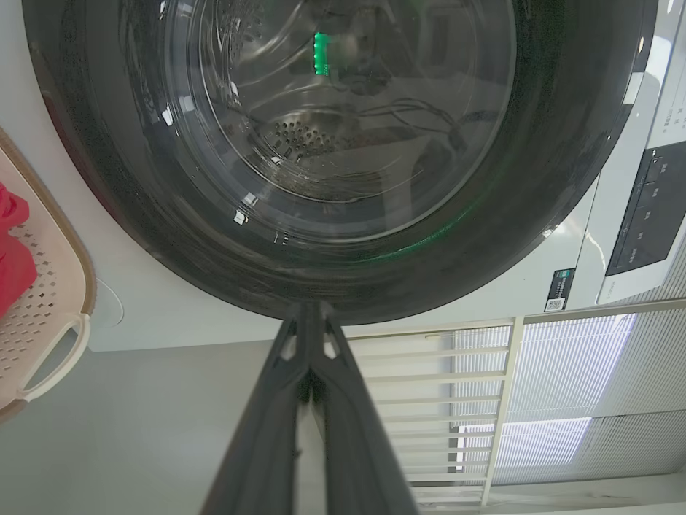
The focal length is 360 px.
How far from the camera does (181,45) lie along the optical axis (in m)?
0.330

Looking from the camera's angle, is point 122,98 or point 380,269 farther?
point 380,269

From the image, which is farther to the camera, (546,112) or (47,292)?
(47,292)

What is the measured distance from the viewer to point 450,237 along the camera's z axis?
0.383 metres

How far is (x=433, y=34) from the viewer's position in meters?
0.318

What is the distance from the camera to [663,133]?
13.93 inches

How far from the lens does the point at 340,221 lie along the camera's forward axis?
42.4 cm

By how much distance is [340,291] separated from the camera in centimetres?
41.4

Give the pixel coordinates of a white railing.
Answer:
(496, 403)

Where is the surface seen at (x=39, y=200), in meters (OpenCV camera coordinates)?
(-0.339, -0.065, 0.373)

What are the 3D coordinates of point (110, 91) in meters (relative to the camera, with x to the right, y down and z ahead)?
(-0.198, -0.142, 0.295)

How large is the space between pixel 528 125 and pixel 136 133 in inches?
13.91

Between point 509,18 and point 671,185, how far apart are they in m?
0.261

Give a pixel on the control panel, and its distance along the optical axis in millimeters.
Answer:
(656, 206), 400 millimeters

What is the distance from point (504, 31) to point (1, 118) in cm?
48.2

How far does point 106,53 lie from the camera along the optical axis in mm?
280

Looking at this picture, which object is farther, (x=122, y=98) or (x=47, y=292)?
(x=47, y=292)

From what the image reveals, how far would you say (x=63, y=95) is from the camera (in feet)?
0.960

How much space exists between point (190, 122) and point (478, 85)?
280 mm
